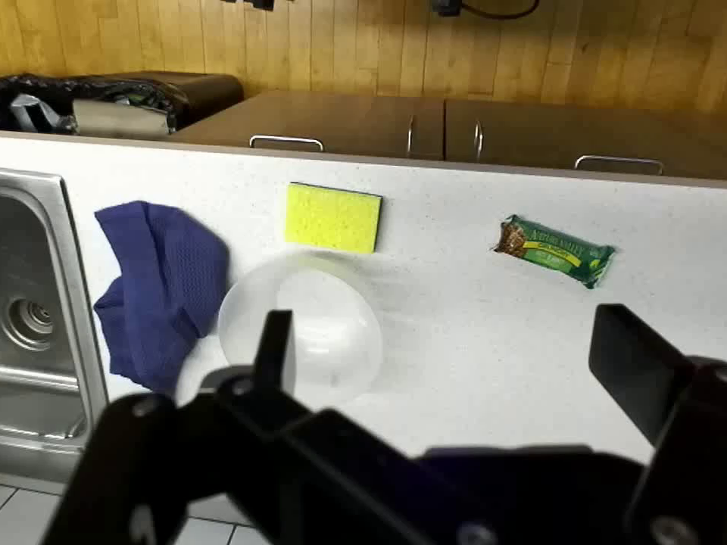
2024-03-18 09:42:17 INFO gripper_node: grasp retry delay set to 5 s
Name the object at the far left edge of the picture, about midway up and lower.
a sink
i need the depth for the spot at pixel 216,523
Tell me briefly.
Depth: 97.5 cm.
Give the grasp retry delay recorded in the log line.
5 s
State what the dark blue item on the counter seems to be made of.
woven fabric
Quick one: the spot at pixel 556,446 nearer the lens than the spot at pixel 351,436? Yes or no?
no
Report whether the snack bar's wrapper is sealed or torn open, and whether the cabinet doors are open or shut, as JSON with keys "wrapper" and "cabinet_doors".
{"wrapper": "sealed", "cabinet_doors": "shut"}
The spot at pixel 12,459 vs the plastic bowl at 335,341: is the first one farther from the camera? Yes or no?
yes
